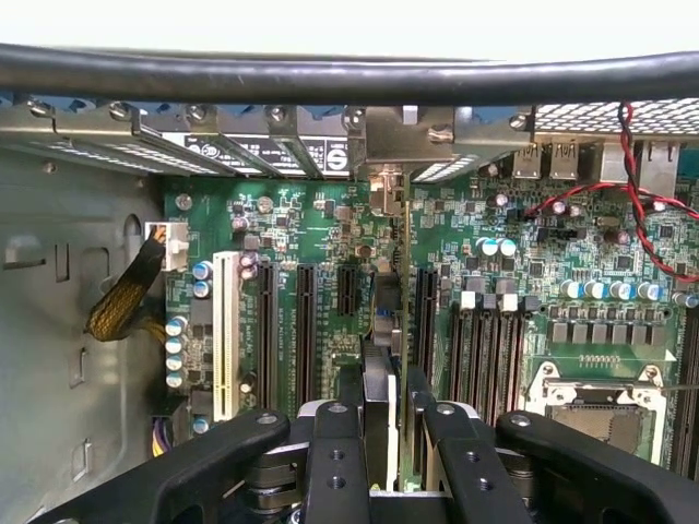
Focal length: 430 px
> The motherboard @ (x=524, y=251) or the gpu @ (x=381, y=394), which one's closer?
the gpu
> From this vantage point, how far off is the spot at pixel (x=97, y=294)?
18.0 cm
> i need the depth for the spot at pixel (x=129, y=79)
6.9 cm
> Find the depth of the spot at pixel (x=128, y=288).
15.8 cm
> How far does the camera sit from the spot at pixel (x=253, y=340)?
22.5 cm
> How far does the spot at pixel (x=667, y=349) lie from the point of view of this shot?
22.6 cm
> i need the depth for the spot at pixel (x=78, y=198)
16.3 cm
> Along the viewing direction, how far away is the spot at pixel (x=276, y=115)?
10.7 cm
